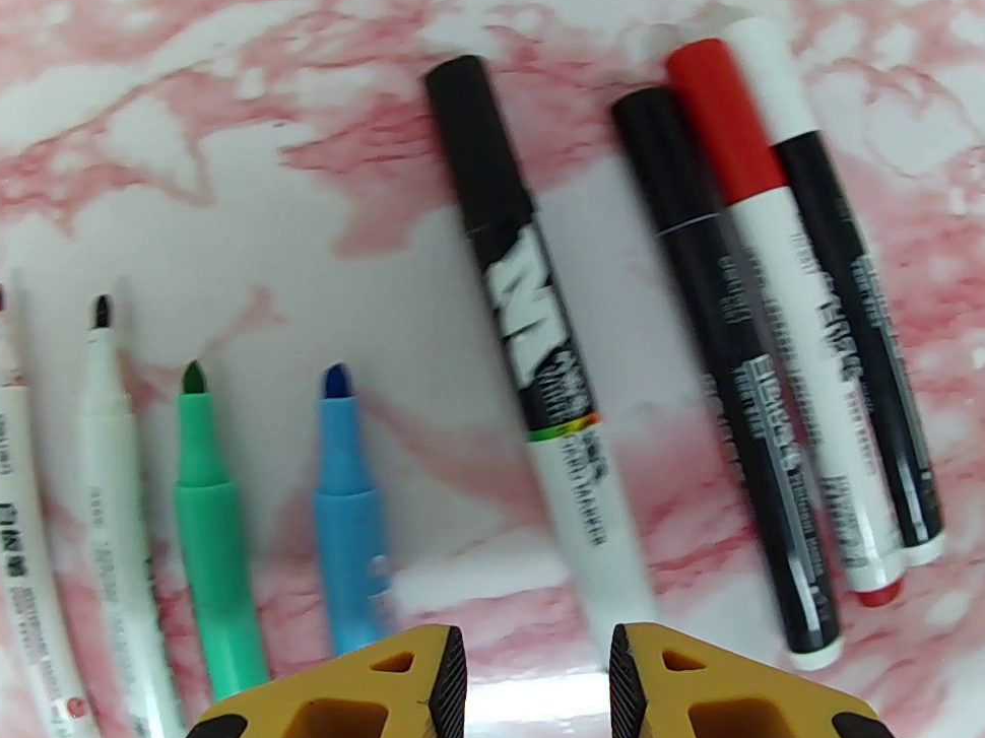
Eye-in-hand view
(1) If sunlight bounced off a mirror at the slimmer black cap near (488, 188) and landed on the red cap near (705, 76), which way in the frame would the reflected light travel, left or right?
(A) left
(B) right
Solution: (B) right
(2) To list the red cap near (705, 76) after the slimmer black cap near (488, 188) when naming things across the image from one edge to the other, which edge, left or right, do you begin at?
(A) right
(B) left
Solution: (B) left
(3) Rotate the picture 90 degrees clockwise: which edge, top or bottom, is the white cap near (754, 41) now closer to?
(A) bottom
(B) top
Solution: (A) bottom
